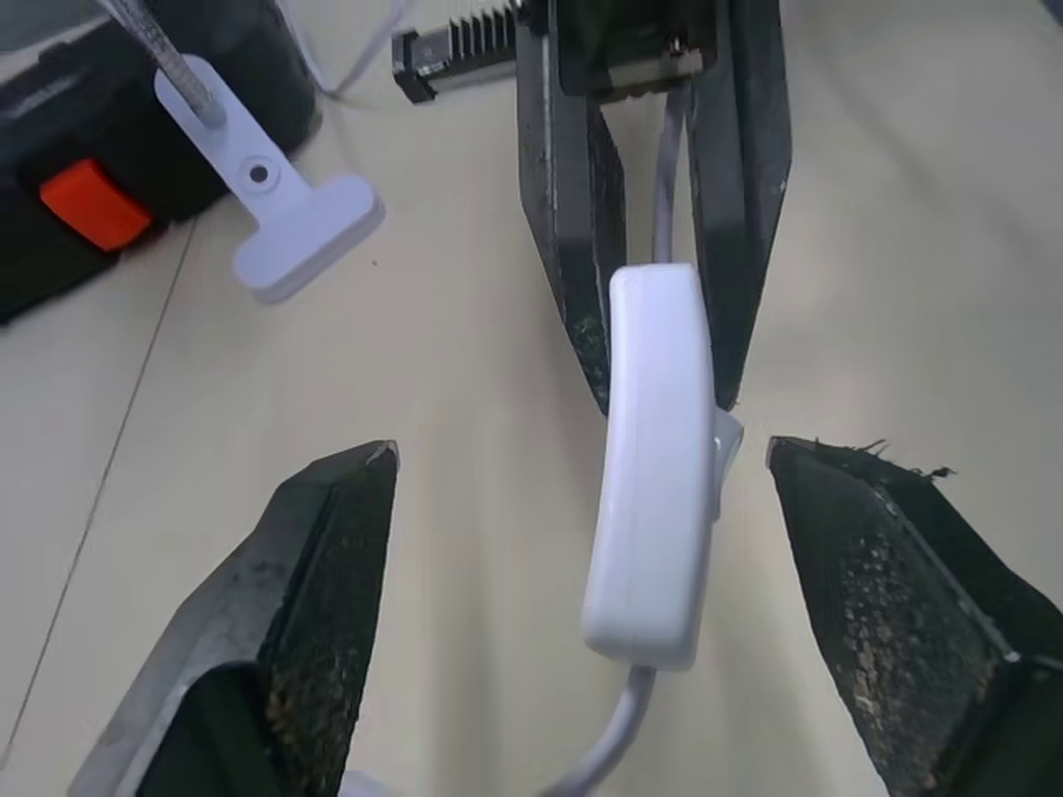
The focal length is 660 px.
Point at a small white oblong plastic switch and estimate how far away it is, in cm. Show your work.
Location: (658, 510)
Opposite edges: (650, 665), (683, 264)
Size in the image = sqrt((683 - 650)**2 + (665 - 264)**2) = 402 px
Physical size ~ 5.3 cm
Distance = focal length * physical size / size in the image = 660 * 5.3 / 402 = 8.7 cm
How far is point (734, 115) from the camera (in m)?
0.103
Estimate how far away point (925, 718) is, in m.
0.063
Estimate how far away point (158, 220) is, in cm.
39.3
